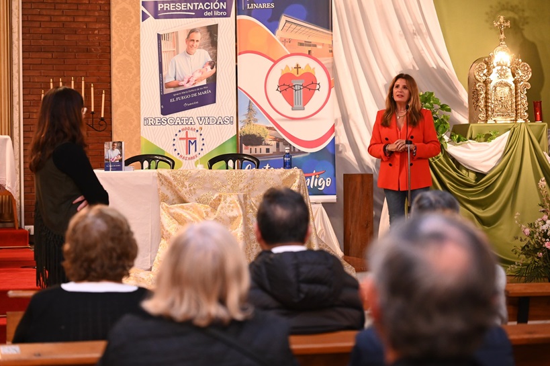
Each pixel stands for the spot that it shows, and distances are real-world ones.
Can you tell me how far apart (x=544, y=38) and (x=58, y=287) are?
6.95 m

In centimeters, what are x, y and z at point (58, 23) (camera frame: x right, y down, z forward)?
(-257, -190, 876)

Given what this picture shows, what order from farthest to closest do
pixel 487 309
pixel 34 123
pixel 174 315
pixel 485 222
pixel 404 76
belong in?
pixel 34 123 > pixel 485 222 > pixel 404 76 > pixel 174 315 > pixel 487 309

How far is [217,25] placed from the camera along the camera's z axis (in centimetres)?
704

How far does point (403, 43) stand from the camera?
7.40m

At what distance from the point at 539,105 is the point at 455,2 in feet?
4.76

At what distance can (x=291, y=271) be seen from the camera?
2082 mm

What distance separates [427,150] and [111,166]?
232cm

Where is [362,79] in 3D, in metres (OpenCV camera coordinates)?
(0.88, -1.03, 7.34)

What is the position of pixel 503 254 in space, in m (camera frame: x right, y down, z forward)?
(2.07, 0.65, 6.66)

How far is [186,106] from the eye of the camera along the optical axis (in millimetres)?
6996

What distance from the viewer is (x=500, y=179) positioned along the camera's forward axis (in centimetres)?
668

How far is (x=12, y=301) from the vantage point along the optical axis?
4.50 m

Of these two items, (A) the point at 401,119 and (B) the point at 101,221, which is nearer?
(B) the point at 101,221

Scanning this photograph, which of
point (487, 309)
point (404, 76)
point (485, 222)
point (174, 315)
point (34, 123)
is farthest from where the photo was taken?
point (34, 123)

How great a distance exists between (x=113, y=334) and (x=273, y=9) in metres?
6.01

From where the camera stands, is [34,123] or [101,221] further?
[34,123]

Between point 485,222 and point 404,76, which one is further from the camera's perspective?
point 485,222

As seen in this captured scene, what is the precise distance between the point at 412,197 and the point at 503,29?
2544 mm

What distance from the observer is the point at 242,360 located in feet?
4.71

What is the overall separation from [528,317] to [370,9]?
4.70 m

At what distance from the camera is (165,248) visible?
16.7 feet

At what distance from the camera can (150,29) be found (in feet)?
22.8
